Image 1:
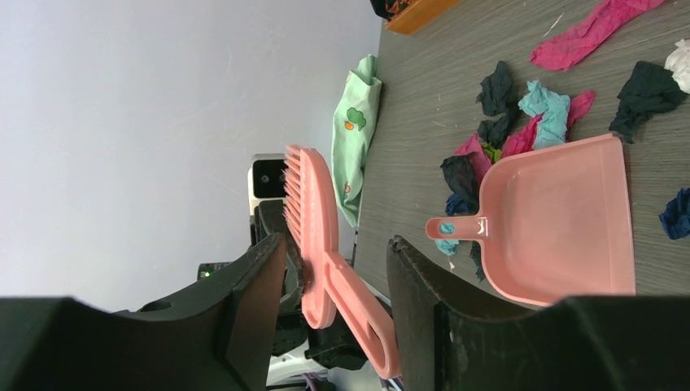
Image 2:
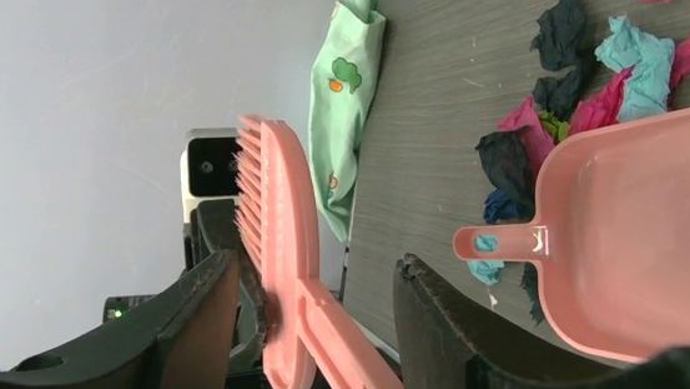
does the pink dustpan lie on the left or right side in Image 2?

right

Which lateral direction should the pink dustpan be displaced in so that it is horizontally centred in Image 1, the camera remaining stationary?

left

